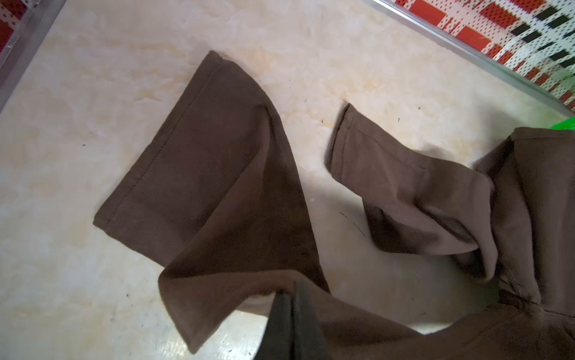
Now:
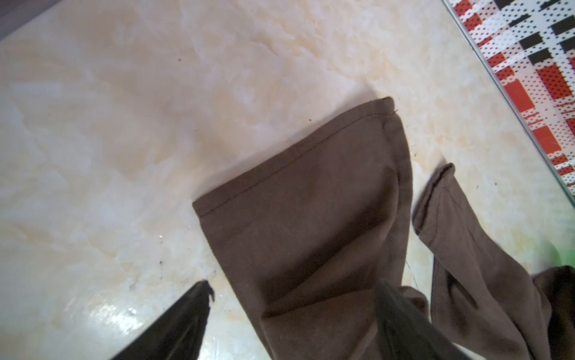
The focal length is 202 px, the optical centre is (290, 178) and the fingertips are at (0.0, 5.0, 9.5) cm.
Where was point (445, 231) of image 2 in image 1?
[351, 166]
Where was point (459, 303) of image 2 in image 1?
[388, 218]
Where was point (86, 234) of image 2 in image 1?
[65, 297]
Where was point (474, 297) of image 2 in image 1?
[384, 210]
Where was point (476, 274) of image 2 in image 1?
[384, 190]
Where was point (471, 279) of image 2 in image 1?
[378, 196]
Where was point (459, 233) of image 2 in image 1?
[367, 162]
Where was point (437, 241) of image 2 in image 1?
[343, 176]
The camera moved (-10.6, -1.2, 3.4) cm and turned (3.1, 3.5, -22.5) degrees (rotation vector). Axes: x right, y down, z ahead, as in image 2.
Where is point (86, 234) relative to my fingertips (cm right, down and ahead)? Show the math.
Same point in image 1: (65, 297)
Lens distortion: small
Without the rotation = (65, 297) rotated by (-3.1, -3.5, 22.5) degrees = (-5, 213)
Shift in x = -5 - 86 = -91 px
Pixels from centre = -5 - 290 = -295 px
Depth = (focal length * move right - pixels from centre * move ahead) / shift = (202 * (-10.6) - (-295) * 3.4) / (-91) = (-2141.2 - (-1003)) / (-91) = -1138.2 / (-91) = 12.5 cm
Right of the camera ~ -12.7 cm
Down from the camera ~ 3.3 cm
From the fingertips = (right, down, depth) - fingertips = (-12.7, 3.3, 12.5) - (0.0, 5.0, 9.5) = (-12.7, -1.7, 3.0) cm
Between the fingers? no
